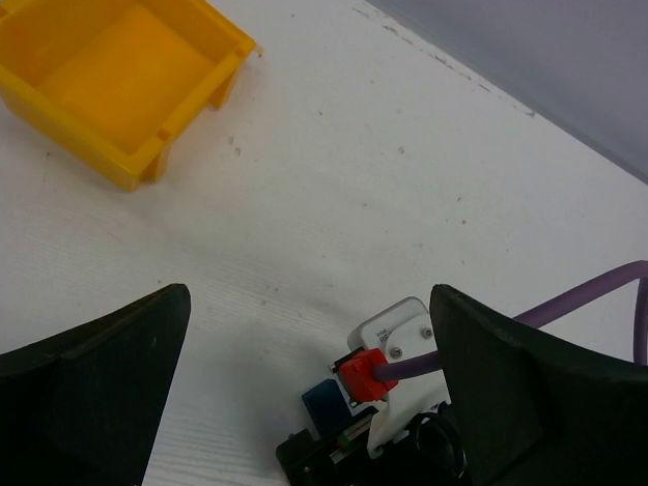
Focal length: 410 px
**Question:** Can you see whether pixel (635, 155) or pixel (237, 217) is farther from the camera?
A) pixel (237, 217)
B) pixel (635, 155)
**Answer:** B

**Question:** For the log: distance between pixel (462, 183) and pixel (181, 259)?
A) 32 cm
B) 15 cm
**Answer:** A

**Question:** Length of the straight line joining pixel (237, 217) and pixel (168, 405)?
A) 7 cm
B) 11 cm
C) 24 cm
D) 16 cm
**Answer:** D

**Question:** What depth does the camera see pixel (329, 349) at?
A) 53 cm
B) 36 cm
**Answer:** B

